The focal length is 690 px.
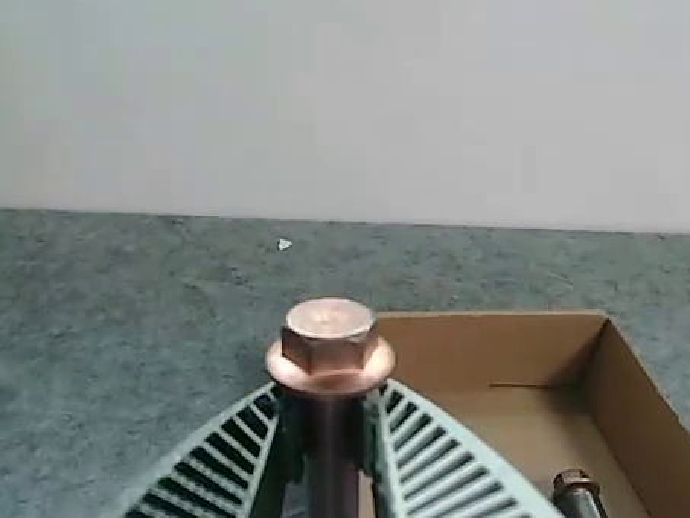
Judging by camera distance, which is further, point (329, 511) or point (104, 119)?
point (104, 119)

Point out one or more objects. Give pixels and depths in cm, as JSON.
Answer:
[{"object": "bolt", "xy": [331, 457], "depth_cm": 11.6}]

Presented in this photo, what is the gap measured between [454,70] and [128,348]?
0.850 ft

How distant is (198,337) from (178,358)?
0.063 ft

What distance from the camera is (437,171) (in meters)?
0.48

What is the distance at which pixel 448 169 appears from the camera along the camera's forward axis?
479 mm

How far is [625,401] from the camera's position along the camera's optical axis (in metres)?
0.33

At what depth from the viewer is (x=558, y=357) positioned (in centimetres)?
35.9

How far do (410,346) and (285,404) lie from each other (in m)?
0.23

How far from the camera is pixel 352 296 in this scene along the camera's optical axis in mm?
421

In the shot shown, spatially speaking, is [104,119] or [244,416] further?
[104,119]

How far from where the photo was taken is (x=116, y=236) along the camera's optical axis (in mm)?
441

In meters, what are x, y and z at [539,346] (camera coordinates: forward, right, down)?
(0.353, 0.100, 0.045)

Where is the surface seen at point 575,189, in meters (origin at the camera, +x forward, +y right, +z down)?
(0.503, 0.167, -0.050)

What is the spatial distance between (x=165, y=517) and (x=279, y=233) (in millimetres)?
378

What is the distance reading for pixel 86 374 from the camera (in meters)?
0.34

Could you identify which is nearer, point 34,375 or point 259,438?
point 259,438

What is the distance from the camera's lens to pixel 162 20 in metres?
0.40
